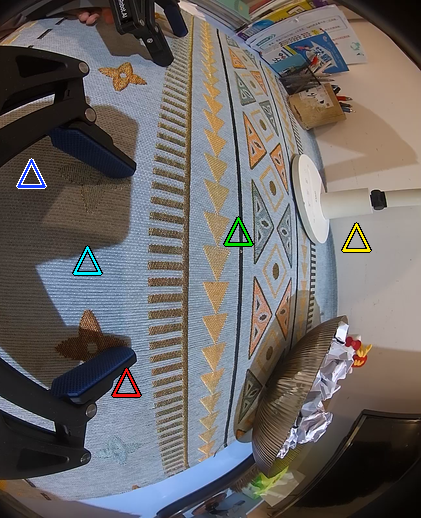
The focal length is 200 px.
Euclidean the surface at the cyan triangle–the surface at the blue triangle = 68mm
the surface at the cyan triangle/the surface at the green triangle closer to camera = The surface at the cyan triangle
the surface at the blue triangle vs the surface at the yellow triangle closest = The surface at the blue triangle
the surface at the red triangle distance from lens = 122mm
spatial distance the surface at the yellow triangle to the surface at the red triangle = 498mm
